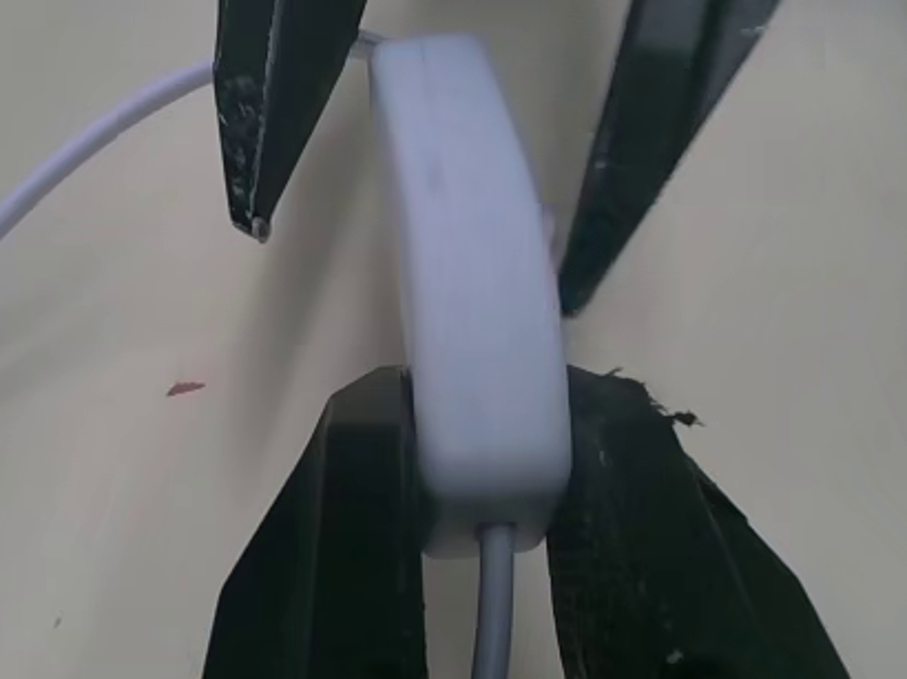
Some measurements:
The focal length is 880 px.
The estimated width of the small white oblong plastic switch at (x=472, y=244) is 14 mm.
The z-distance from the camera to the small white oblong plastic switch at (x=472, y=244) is 81 mm.
